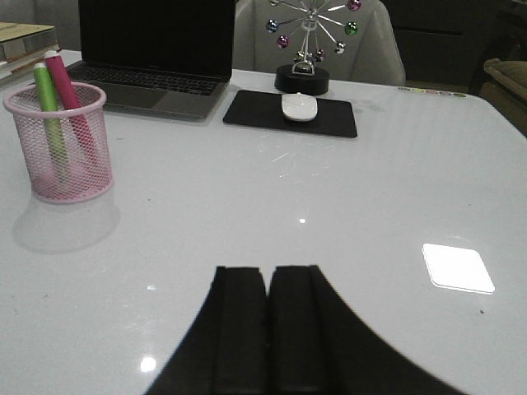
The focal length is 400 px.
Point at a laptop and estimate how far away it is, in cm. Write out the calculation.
Position in the image: (158, 55)
Endpoints: (82, 52), (231, 60)
Size in pixels = sqrt((231 - 82)^2 + (60 - 52)^2) = 149 px
Actual size ≈ 29.6 cm
Distance from the camera = focal length * actual size / size in pixels = 400 * 29.6 / 149 = 79.5 cm
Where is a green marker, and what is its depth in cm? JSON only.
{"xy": [41, 73], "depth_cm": 40.7}
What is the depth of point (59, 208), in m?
0.408
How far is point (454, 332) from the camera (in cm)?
31.2
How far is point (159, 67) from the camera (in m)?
0.794
